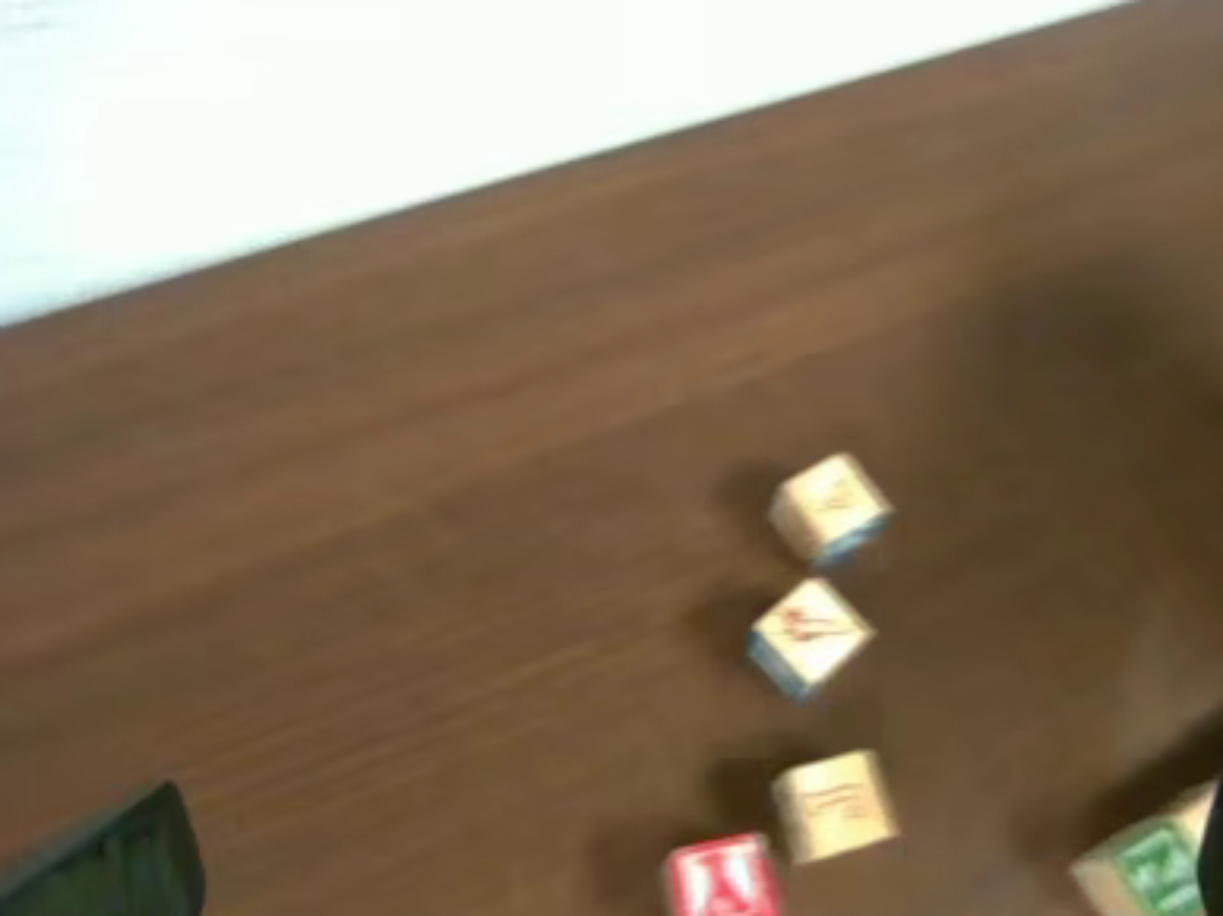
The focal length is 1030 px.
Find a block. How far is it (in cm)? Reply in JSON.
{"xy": [715, 873], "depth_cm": 34.2}
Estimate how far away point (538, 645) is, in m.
0.402
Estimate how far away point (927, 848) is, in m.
0.383
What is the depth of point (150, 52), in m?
0.374
